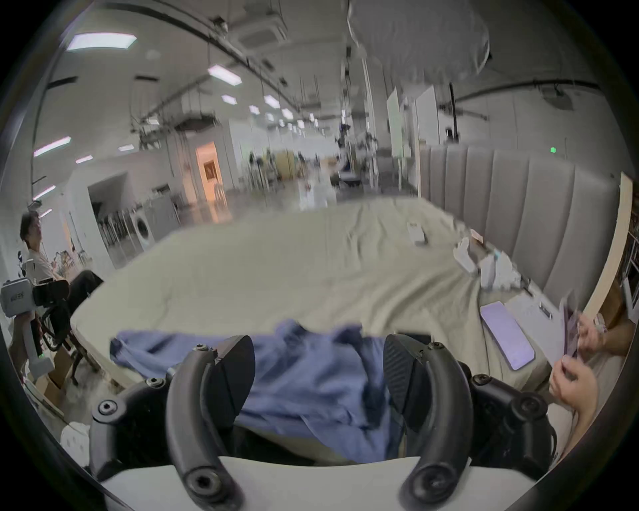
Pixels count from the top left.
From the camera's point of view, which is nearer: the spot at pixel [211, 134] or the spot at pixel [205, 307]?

The spot at pixel [205, 307].

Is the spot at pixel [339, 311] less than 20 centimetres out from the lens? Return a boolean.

False

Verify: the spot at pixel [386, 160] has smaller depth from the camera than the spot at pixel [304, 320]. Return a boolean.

False

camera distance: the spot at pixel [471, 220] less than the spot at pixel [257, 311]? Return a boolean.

False

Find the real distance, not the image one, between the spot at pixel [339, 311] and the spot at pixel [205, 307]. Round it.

Around 38 centimetres.

